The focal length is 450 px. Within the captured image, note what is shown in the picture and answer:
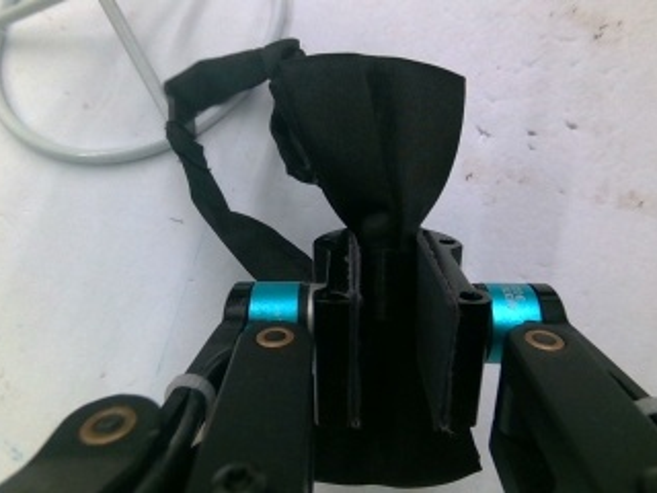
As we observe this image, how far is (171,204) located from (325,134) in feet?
0.354

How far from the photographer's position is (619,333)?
13.4 cm

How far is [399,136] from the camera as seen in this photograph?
0.082 meters

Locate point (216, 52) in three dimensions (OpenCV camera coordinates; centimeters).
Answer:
(-4.7, -8.1, 18.7)

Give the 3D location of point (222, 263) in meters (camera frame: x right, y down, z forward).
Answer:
(-0.038, 0.006, 0.161)

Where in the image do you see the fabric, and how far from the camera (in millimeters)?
(372, 124), 81 millimeters

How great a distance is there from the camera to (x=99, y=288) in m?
0.167

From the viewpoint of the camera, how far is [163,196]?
173 millimetres

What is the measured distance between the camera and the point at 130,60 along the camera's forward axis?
0.192m

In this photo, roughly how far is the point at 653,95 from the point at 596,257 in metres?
0.064

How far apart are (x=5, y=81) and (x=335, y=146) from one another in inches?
7.71

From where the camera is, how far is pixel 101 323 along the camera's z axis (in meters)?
0.163

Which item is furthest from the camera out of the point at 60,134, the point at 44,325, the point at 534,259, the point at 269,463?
the point at 60,134

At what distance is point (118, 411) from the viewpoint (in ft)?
0.187

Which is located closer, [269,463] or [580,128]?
[269,463]

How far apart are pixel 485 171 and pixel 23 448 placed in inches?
7.34

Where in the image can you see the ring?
(60, 148)

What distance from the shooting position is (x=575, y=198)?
0.147 m

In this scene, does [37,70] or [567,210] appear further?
[37,70]
